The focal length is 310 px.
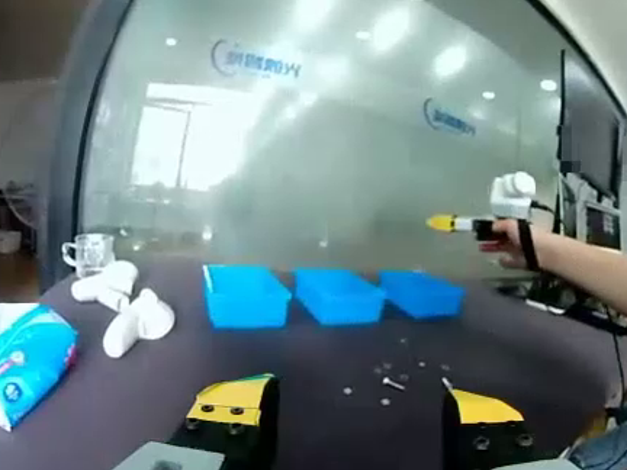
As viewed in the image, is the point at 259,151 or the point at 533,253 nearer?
the point at 533,253

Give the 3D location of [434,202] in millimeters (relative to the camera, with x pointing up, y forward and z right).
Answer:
(108, 926, 383)

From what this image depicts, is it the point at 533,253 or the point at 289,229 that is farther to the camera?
the point at 289,229

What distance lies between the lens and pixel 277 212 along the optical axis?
30.67 inches

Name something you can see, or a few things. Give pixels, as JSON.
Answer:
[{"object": "blue-and-white tissue pack", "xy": [13, 360]}, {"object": "clear glass cup", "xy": [89, 253]}]

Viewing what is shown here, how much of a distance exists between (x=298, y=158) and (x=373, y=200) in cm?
24.6

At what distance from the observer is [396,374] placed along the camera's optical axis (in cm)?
33.4

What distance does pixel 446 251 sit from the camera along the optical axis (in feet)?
3.194

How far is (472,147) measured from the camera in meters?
0.949

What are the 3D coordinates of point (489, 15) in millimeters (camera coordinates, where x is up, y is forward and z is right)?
(959, 897, 692)

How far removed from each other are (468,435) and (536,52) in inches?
66.76

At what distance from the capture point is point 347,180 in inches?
32.45

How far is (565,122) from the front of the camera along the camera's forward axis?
604 mm

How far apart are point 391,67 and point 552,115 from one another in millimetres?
985

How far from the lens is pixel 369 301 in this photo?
0.483m

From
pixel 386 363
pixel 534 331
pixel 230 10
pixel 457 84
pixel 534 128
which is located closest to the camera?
pixel 386 363

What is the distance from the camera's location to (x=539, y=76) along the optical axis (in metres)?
1.039

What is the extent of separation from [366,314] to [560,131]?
0.729 metres
